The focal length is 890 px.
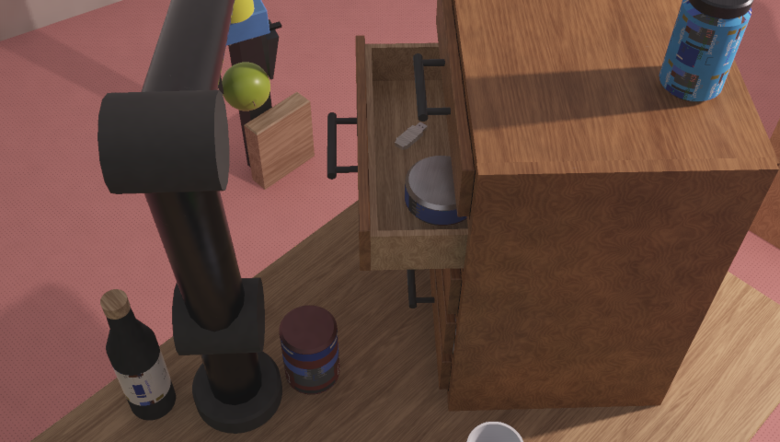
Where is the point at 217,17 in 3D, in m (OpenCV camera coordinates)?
(-0.180, -0.212, 0.927)

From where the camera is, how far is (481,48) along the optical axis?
0.95 m

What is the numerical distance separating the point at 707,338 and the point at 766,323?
94 mm

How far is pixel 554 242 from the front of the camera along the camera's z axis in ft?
2.98

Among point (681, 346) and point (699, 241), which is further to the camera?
point (681, 346)

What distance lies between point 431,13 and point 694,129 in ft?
8.19

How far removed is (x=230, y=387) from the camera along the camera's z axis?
1.10 metres

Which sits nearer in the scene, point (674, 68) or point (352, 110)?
point (674, 68)

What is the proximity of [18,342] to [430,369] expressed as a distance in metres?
1.54

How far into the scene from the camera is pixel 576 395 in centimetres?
115.6

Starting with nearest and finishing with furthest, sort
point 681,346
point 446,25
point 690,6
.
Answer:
point 690,6 < point 446,25 < point 681,346

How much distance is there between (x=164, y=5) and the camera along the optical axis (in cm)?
328.1

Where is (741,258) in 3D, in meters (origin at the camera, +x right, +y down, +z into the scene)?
(1.009, 0.107, 2.551)

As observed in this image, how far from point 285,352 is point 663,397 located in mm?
498

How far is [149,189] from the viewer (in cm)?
75.9

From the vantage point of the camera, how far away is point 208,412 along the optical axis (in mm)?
1133

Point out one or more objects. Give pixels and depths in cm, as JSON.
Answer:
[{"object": "USB stick", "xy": [410, 136], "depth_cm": 109.4}, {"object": "bottle", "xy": [136, 359], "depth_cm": 105.7}]

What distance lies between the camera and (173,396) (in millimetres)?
1170
